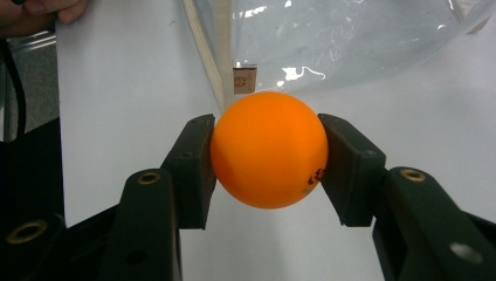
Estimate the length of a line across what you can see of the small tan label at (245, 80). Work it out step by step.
True size ≈ 1.6 cm
Edges: (234, 80), (255, 80)
Apparent size = 255 - 234 = 21 px
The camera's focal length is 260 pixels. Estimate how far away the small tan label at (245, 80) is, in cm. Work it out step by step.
Depth = focal length * true size / apparent size = 260 * 1.6 / 21 = 19.8 cm
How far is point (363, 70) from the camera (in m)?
0.233
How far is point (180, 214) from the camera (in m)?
0.080
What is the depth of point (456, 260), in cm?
4.6
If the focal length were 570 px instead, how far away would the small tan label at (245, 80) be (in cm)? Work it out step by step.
Depth = focal length * true size / apparent size = 570 * 1.6 / 21 = 43.4 cm
